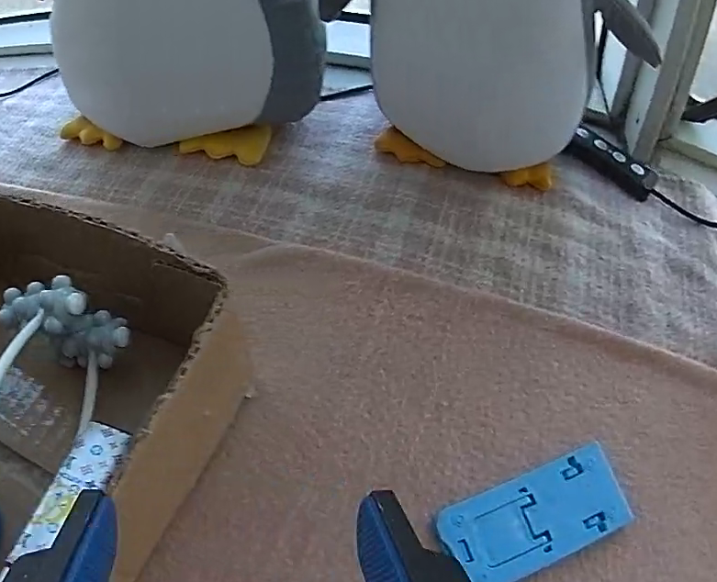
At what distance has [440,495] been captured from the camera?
0.21 metres

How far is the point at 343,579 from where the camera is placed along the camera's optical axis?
0.19 m

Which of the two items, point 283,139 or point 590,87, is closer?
point 590,87

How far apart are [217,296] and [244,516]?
8.6cm

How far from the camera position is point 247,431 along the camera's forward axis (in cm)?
22.3

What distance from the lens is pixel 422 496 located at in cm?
20.9

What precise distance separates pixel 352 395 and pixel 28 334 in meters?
0.13

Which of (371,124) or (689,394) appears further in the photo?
(371,124)

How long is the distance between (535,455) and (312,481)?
0.09 metres

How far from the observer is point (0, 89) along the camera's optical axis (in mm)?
414

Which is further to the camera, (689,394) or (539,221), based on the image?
(539,221)

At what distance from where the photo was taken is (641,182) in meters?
0.32

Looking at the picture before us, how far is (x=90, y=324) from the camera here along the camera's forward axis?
0.675ft

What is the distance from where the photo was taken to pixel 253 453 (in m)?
0.22

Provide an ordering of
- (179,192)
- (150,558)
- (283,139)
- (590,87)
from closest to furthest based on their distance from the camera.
(150,558)
(590,87)
(179,192)
(283,139)

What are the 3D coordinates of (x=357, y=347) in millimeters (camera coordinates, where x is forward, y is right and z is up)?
(249, 0, -25)

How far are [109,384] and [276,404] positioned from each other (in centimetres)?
7.4

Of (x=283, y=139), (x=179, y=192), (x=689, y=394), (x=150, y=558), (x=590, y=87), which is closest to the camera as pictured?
(x=150, y=558)

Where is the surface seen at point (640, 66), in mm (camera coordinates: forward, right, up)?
(312, 185, 144)

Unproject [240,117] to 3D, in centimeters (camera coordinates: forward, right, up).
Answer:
(31.9, -6.5, 10.3)

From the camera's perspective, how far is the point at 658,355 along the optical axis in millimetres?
248

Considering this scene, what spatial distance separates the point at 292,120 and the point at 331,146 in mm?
28

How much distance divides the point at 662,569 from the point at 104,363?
24.7 cm
